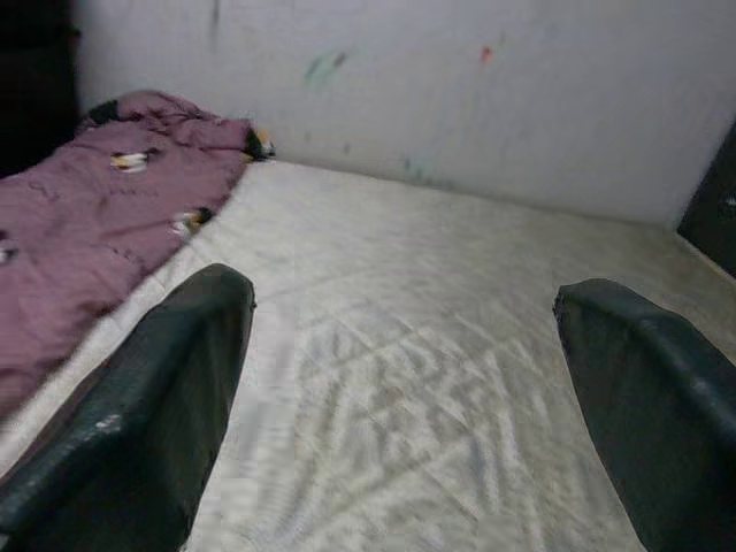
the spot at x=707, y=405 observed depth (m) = 0.06
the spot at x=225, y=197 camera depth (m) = 1.07
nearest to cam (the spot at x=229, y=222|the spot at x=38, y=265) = spot at x=38, y=265
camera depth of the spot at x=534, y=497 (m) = 0.54
